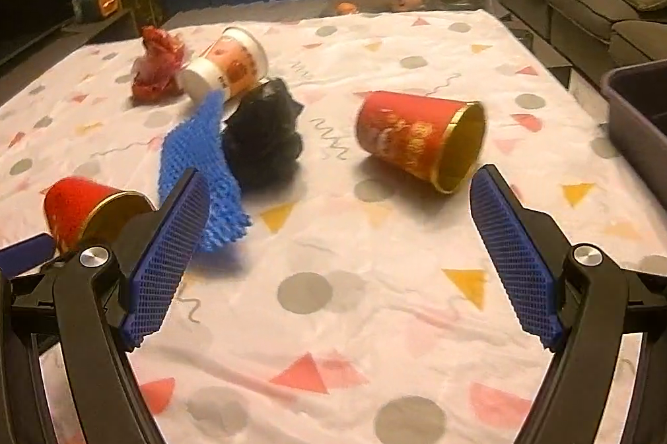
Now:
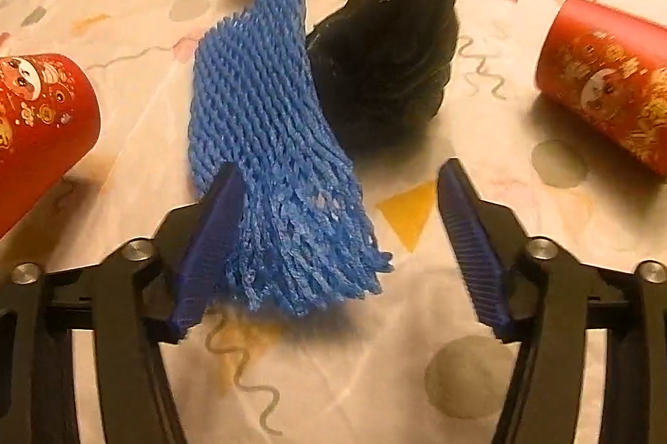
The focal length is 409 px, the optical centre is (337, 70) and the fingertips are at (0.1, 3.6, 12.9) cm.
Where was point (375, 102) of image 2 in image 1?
[254, 158]
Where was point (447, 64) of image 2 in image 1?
[292, 136]
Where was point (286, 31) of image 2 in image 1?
[211, 127]
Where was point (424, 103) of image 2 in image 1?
[287, 161]
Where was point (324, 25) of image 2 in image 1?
[228, 121]
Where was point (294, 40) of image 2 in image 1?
[215, 131]
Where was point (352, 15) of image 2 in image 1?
[239, 115]
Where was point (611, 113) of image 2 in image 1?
[394, 153]
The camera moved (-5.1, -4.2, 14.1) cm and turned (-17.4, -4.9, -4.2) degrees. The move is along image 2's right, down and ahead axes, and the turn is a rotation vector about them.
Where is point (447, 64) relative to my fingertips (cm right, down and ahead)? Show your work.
Same point in image 1: (292, 136)
Lens distortion: small
With the camera's turn undone = (292, 136) rotated by (17.4, 4.9, 4.2) degrees = (327, 9)
Shift in x = 327 - 447 = -120 px
Pixels from centre = 327 - 337 = -10 px
Depth = (focal length * move right - pixels from centre * move ahead) / shift = (409 * (-5.1) - (-10) * 14.1) / (-120) = (-2085.9 - (-141)) / (-120) = -1944.9 / (-120) = 16.2 cm
Right of the camera ~ 4.5 cm
Down from the camera ~ -0.3 cm
From the fingertips = (right, down, depth) - fingertips = (4.5, -0.3, 16.2) - (0.1, 3.6, 12.9) = (4.4, -3.9, 3.3) cm
If I closed now, would that point be between the fingertips? no
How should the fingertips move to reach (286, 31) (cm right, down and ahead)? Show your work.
Same point in image 1: (211, 127)
Lens distortion: too large to triangulate
Depth ~ 17.5 cm
Right of the camera = (x - centre x) * depth / focal length = (286 - 337) * 17.5 / 409 = -2.2 cm
Down from the camera = (y - centre y) * depth / focal length = (31 - 70) * 17.5 / 409 = -1.7 cm
From the fingertips = (right, down, depth) - fingertips = (-2.2, -1.7, 17.5) - (0.1, 3.6, 12.9) = (-2.3, -5.3, 4.6) cm
If I closed now, would that point be between the fingertips? no
